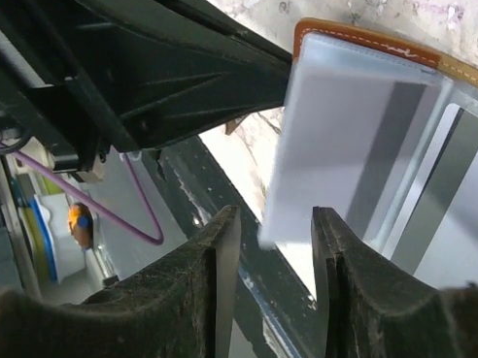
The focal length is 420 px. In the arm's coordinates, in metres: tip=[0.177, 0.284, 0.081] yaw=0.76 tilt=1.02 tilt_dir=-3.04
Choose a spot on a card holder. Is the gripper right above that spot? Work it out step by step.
Card holder: pixel (355, 144)
Where the gripper would land: (379, 178)
Error right in the picture ≈ -0.006 m
Error up in the picture ≈ 0.015 m
Picture right, in the arm's axes = (cos(yaw), sin(yaw)) = (cos(0.76), sin(0.76)) = (0.725, 0.689)
Picture up, in the arm's axes = (-sin(yaw), cos(yaw)) = (-0.689, 0.725)
Move = error right × picture right + error up × picture up = -0.006 × (0.725, 0.689) + 0.015 × (-0.689, 0.725) = (-0.015, 0.007) m
Goal = tip + move = (0.177, 0.284) + (-0.015, 0.007) = (0.162, 0.291) m
Length of the move = √((-0.015)² + 0.007²) = 0.017 m
Lined up (within 0.02 m)? 0.017 < 0.02, so yes
